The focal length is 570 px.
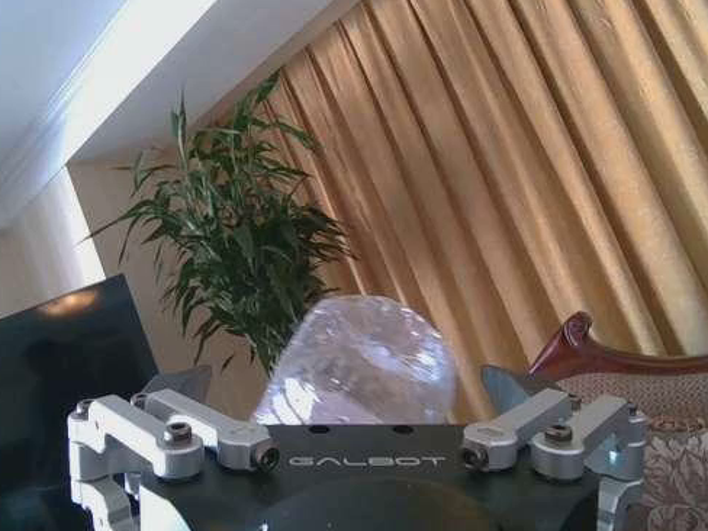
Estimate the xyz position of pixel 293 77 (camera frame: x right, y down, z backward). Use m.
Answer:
(-0.293, -0.917, -2.722)

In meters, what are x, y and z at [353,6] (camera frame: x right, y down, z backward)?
(-0.003, -1.143, -2.458)

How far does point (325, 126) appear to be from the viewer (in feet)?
8.733

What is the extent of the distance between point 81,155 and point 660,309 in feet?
8.204

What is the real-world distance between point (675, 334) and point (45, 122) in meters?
2.764

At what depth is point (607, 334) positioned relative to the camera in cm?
209.9

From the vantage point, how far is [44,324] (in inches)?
88.01

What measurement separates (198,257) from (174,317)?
2.547ft

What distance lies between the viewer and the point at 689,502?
125.6cm

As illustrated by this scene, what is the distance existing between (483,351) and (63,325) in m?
1.745

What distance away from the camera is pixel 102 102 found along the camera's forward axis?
7.577ft

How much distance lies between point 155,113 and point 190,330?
105.3 centimetres

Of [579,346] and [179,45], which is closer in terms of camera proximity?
[579,346]

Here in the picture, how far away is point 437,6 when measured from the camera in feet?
7.370

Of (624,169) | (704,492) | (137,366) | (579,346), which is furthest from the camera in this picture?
(137,366)

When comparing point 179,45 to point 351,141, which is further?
point 351,141

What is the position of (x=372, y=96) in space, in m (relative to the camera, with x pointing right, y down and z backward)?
(0.080, -0.750, -2.495)

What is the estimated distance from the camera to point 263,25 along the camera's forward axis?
2155mm

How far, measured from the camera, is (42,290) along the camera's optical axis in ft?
9.738

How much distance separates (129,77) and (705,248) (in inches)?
85.16

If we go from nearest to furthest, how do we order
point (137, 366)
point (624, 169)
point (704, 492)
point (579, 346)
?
point (704, 492) → point (579, 346) → point (624, 169) → point (137, 366)

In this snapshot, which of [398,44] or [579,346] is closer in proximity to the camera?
[579,346]

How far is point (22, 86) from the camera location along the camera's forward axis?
2.261 metres
